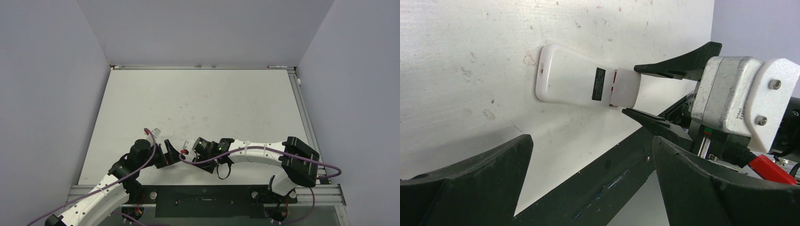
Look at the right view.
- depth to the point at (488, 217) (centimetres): 9.2
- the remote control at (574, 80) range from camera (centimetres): 20.8
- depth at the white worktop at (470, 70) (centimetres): 15.1
